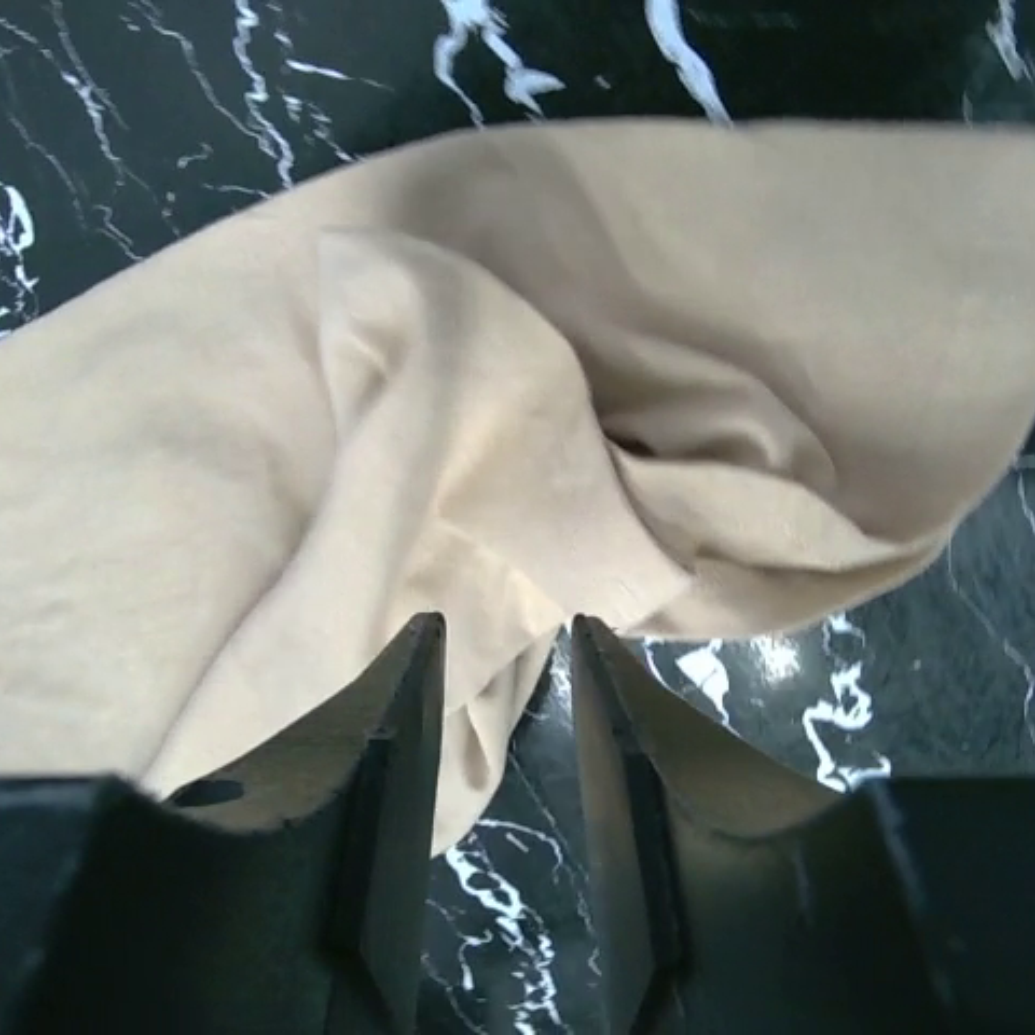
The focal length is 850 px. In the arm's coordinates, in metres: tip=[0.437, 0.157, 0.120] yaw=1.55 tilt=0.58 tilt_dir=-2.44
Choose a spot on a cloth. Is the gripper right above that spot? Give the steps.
Cloth: pixel (667, 378)
Spot straight below the gripper: (632, 479)
Gap right in the image ≈ 0.001 m
Gap up in the image ≈ 0.020 m
Image right, in the arm's axes = (cos(yaw), sin(yaw)) = (cos(1.55), sin(1.55)) = (0.021, 1.000)
Image up, in the arm's axes = (-sin(yaw), cos(yaw)) = (-1.000, 0.021)
Move = gap right · image right + gap up · image up = 0.001 · (0.021, 1.000) + 0.020 · (-1.000, 0.021) = (-0.020, 0.001) m
Goal = tip + move = (0.437, 0.157) + (-0.020, 0.001) = (0.417, 0.158) m
Distance to move = √((-0.020)² + 0.001²) = 0.02002 m
Lined up (within 0.02 m)? 0.02002 ≥ 0.02, so no
